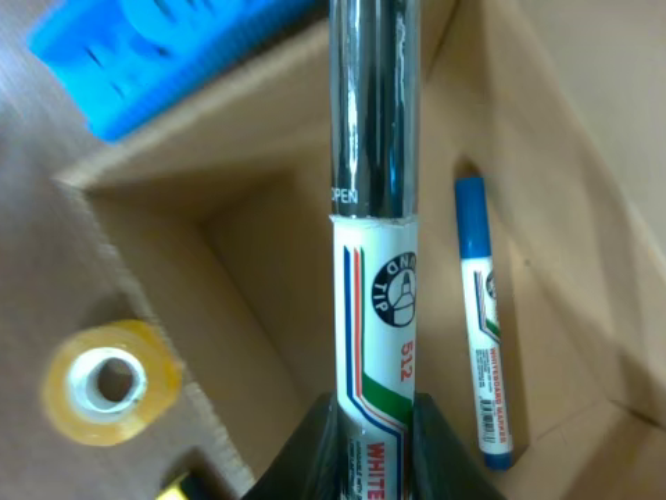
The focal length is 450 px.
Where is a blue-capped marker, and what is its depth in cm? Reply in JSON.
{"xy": [479, 282], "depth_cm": 21.1}
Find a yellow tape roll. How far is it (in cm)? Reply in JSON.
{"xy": [96, 418], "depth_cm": 20.3}
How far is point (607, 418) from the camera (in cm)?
21.5
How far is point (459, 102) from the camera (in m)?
0.193
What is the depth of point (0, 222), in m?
0.219
